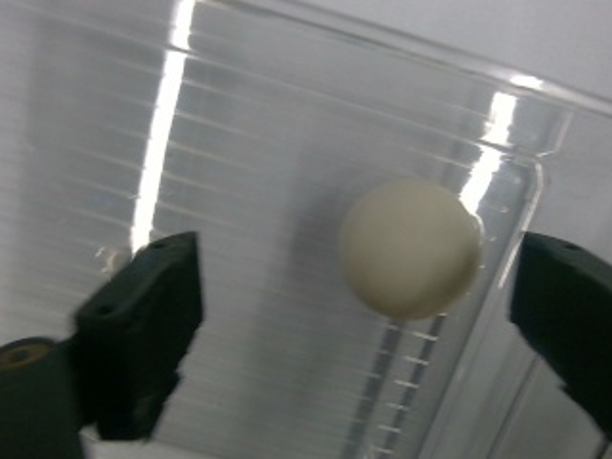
Is it the case that pixel (559, 370) is closer to the camera than pixel (402, 417)?
A) Yes
B) No
Answer:
A
Determine whether pixel (251, 366) or pixel (532, 159) is closer to the camera.
A) pixel (251, 366)
B) pixel (532, 159)
Answer:
B
What depth does the camera see pixel (217, 113) at?
A) 3.3cm
B) 29.1cm
C) 14.0cm
D) 6.8cm
Answer:
C
